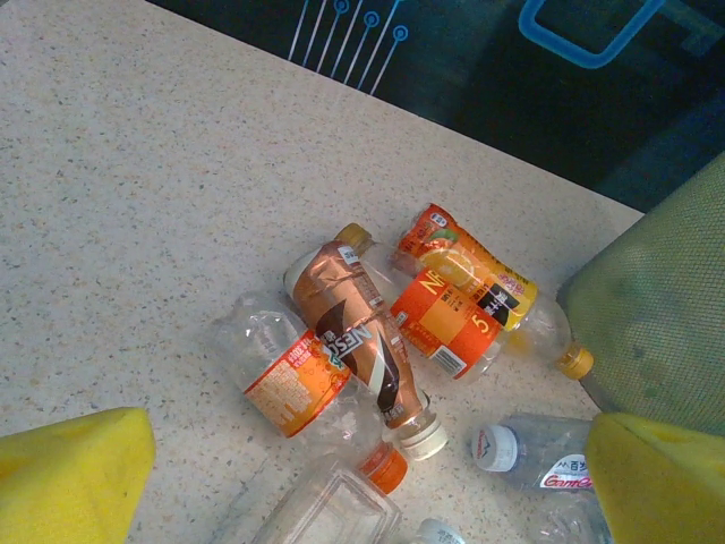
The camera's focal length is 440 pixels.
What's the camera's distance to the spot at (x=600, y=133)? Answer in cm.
59.4cm.
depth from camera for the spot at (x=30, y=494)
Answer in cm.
6.1cm.
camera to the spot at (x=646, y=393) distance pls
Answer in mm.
377mm.
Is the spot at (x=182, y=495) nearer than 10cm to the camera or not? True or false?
False.
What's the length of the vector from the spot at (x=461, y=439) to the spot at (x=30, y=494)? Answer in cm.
32.9cm.
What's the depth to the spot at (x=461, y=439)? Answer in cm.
34.8cm.
